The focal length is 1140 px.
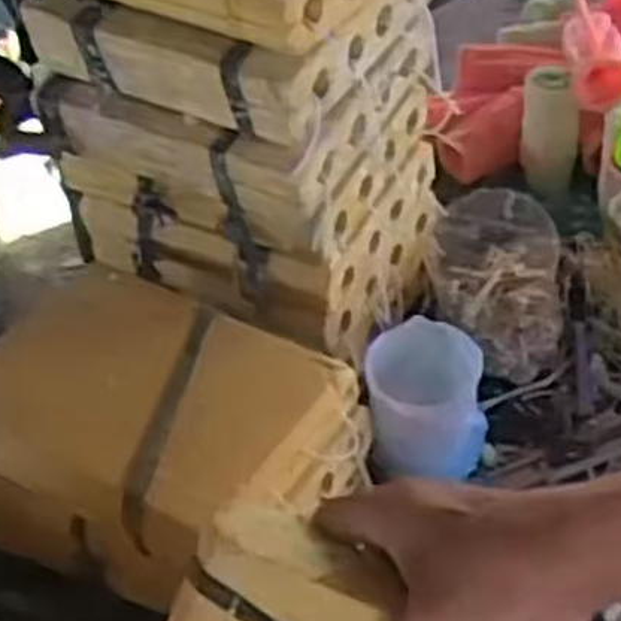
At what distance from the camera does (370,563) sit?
50.8cm

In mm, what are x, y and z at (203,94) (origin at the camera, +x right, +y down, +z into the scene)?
(-68, -138, 730)

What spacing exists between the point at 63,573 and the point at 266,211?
0.278 m

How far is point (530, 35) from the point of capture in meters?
1.204

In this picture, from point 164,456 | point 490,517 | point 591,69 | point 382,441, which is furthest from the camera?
point 591,69

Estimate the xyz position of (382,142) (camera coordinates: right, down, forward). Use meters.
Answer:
(0.051, -0.118, 0.790)

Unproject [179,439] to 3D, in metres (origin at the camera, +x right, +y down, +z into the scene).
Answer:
(-0.077, 0.076, 0.688)

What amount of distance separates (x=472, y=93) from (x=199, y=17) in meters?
0.524

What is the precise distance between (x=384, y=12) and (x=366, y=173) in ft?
0.362

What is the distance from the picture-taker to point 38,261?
2.477 metres

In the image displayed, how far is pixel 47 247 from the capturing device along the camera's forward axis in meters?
2.499

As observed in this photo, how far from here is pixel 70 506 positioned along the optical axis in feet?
2.269

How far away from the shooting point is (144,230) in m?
0.841

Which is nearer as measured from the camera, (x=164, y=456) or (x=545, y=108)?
(x=164, y=456)

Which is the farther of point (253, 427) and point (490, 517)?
point (253, 427)

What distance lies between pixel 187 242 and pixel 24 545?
232 mm

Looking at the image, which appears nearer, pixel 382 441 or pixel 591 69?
pixel 382 441

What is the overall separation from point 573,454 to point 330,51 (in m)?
0.320

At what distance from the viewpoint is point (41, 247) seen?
2485mm

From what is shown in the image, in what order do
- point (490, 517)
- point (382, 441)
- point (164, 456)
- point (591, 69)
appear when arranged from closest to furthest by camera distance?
1. point (490, 517)
2. point (164, 456)
3. point (382, 441)
4. point (591, 69)

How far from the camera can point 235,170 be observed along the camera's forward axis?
731mm

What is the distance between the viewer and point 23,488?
0.716 metres

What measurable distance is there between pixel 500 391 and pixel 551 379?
0.040 m
